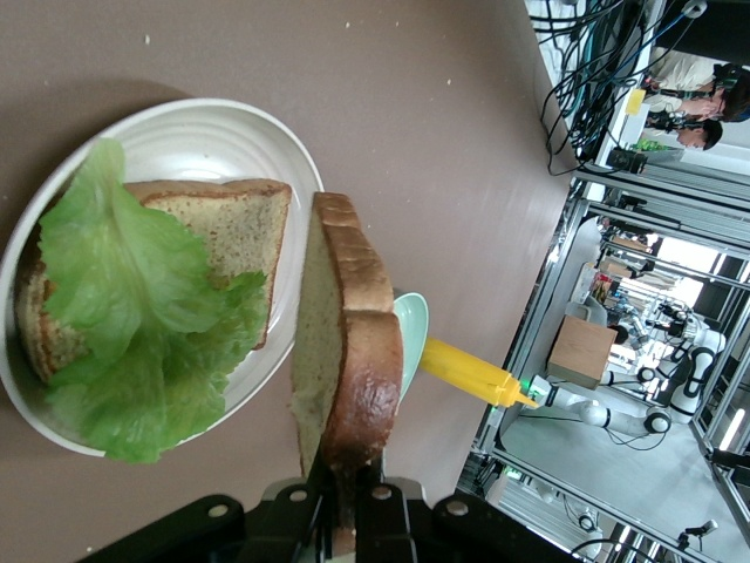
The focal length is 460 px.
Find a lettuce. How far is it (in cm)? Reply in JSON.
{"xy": [165, 333], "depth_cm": 22.2}
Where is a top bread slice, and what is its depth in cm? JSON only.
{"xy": [347, 354], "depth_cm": 12.4}
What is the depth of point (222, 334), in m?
0.256
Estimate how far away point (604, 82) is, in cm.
102.0
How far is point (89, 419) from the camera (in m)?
0.200
